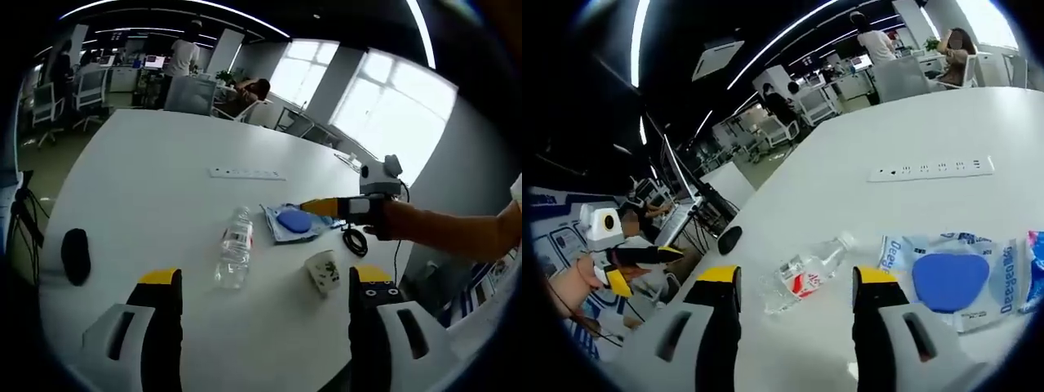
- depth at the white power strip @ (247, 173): 57.3 cm.
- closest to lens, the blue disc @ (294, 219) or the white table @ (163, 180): The white table.
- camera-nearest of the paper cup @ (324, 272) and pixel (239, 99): The paper cup @ (324, 272).
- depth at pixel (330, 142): 251.5 cm.
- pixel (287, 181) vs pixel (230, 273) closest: Pixel (230, 273).
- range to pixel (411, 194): 166.9 cm.
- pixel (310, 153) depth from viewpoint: 110.6 cm.
